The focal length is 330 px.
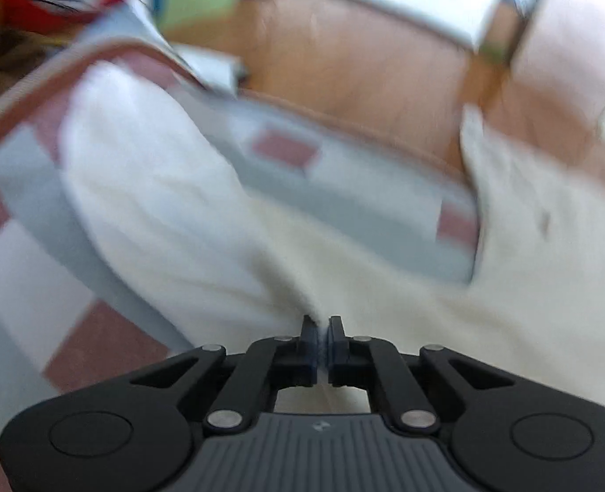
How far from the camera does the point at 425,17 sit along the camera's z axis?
1026 millimetres

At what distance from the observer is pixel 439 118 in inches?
19.58

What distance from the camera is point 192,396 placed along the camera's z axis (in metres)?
0.073

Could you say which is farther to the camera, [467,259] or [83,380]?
[467,259]

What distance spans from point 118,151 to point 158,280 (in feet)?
0.404

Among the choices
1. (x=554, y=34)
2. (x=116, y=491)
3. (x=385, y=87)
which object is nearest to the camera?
(x=116, y=491)

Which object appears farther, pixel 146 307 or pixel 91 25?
pixel 91 25

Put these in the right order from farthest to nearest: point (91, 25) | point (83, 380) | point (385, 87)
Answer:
point (385, 87) → point (91, 25) → point (83, 380)

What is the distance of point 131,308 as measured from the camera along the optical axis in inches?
7.67

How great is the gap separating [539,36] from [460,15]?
325 mm

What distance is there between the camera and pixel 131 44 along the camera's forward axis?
29.1 cm

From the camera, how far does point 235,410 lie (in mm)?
67

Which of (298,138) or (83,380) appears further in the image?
(298,138)

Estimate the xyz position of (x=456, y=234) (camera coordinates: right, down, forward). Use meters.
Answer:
(0.155, -0.012, 0.307)

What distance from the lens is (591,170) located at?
59.6 cm

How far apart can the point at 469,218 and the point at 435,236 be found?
0.213 ft

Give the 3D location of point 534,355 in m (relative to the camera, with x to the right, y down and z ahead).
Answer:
(0.190, 0.089, 0.210)

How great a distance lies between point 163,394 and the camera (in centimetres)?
7.0

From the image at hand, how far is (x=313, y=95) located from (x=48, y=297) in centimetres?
42.4

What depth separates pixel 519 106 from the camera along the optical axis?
701 millimetres

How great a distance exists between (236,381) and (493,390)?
65mm

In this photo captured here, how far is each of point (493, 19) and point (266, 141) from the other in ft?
3.948

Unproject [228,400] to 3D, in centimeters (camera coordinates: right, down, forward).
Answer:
(-1.8, 3.6, 7.0)
